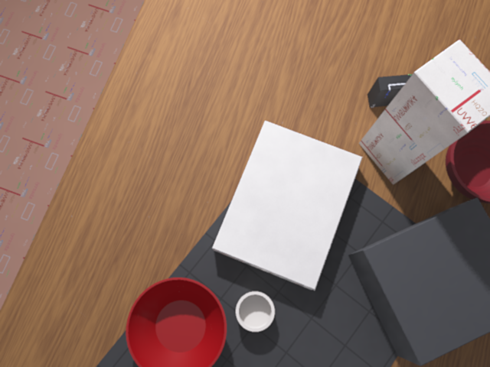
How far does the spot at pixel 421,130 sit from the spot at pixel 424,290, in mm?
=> 143
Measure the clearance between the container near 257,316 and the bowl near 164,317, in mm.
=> 15
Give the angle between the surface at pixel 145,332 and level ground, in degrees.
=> 52
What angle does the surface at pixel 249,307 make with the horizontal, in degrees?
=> 0
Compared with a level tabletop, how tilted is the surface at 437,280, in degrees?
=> 0
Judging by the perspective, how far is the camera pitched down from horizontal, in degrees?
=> 77
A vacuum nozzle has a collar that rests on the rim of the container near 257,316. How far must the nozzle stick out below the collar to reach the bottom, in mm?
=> 15
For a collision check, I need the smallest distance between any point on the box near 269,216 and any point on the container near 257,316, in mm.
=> 22
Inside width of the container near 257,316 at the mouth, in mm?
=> 32
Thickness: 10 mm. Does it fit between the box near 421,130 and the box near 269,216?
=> yes
